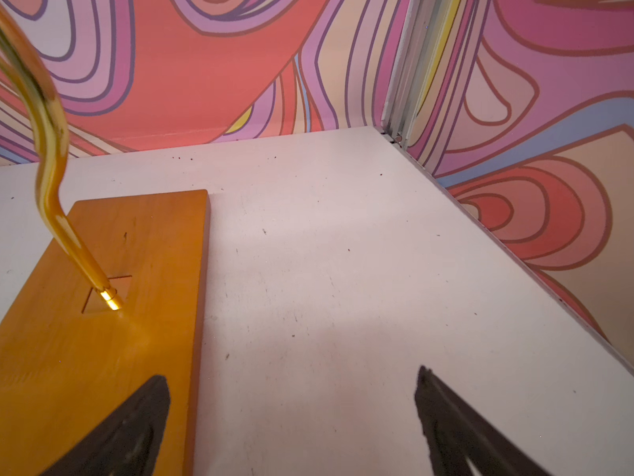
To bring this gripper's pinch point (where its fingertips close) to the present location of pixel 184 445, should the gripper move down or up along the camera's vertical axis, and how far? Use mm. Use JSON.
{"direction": "down", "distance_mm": 40}

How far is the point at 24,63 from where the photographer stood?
83 mm

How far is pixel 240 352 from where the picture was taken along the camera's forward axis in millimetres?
169

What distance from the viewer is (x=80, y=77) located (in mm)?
295

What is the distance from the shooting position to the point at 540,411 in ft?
0.55

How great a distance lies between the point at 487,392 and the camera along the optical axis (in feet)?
0.56

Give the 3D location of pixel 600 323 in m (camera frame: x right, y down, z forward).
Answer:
(0.244, 0.069, 0.262)

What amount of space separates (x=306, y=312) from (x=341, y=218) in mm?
106

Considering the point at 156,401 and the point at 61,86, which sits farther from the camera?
the point at 61,86

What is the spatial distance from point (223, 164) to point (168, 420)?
10.45 inches

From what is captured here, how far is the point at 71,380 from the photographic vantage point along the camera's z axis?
5.09 inches

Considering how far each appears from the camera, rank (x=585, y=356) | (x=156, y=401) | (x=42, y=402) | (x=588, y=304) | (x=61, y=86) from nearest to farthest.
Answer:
(x=156, y=401)
(x=42, y=402)
(x=585, y=356)
(x=588, y=304)
(x=61, y=86)

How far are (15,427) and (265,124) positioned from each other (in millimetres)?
390

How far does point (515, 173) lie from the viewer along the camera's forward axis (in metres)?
0.31

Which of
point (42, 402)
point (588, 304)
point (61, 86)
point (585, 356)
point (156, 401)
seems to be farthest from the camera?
point (61, 86)

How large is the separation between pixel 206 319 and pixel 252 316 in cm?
3.2

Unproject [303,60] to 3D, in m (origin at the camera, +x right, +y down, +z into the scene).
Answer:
(-0.021, -0.231, 0.369)

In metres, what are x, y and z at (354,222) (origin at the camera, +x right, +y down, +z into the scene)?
(0.034, -0.014, 0.266)

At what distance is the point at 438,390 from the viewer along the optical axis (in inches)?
3.38

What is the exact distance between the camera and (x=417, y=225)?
0.27 m

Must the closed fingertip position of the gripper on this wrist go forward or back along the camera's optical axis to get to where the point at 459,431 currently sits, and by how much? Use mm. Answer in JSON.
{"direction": "back", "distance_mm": 17}

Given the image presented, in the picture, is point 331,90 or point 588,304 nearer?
point 588,304

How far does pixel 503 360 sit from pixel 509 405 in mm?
26

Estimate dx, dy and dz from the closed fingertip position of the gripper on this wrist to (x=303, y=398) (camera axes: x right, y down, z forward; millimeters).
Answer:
(3, 37, 62)

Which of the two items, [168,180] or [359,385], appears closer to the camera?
[359,385]

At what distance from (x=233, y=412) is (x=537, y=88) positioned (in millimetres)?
364

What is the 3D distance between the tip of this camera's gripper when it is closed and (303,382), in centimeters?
7.5
